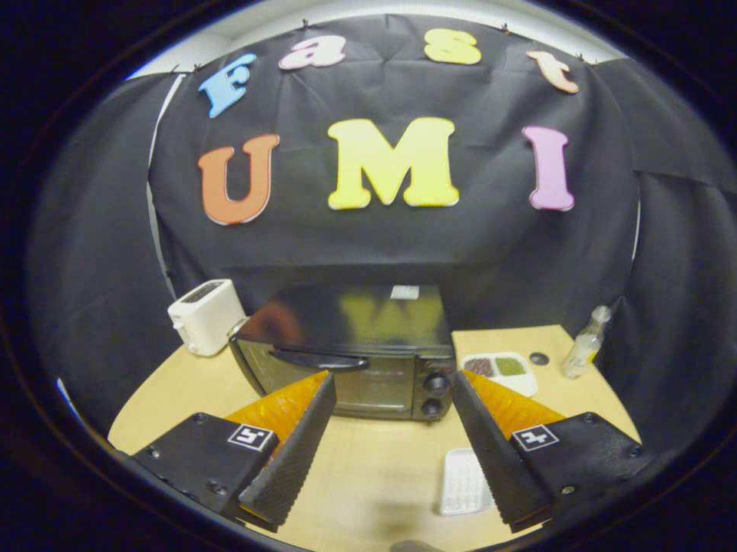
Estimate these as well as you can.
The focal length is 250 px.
At what distance from the camera does the toaster oven at 352,353 appear? Round it. Answer: 29 cm
Give an estimate of the distance between the white toaster at 206,316 and the food tray at 500,370. Round it. Answer: 71 cm
What is the distance between the camera and the food tray at 500,370? Round it. Answer: 43 cm
Which sits further from the lens, point 510,316 or the white toaster at 206,316? Answer: Point 510,316
Point 487,217 vs point 408,402: is the first one nearer the camera? Reply YES or NO. Answer: NO
